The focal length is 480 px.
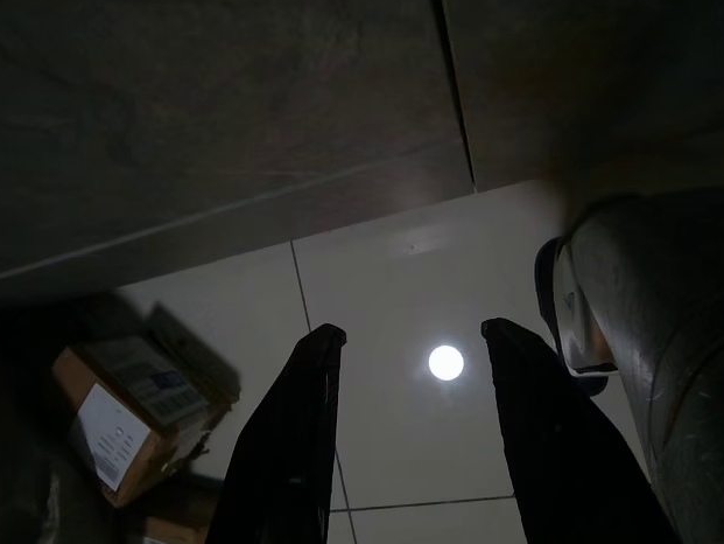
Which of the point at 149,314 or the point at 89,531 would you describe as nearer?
the point at 89,531

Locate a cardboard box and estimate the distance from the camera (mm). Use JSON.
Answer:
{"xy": [121, 419], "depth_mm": 589}

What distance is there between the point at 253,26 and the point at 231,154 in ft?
0.401

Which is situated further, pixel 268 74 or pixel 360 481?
pixel 360 481

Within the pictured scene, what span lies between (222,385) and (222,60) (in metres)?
0.660

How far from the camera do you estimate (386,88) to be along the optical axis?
216 mm

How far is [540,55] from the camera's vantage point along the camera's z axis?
0.702ft

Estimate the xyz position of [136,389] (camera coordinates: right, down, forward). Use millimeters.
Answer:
(-292, 152, 619)

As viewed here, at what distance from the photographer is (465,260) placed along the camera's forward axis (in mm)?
627

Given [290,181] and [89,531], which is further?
[89,531]

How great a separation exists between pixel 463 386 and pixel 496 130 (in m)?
0.417

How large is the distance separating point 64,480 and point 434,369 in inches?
18.79

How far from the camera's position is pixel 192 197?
1.115 ft

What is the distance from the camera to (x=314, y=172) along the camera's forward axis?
335mm

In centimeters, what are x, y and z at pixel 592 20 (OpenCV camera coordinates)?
(9.4, -10.2, 19.0)

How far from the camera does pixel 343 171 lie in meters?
0.348

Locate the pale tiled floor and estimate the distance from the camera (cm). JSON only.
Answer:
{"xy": [400, 285], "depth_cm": 65.4}

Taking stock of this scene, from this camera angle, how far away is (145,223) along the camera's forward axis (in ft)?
1.255

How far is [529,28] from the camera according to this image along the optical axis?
187mm
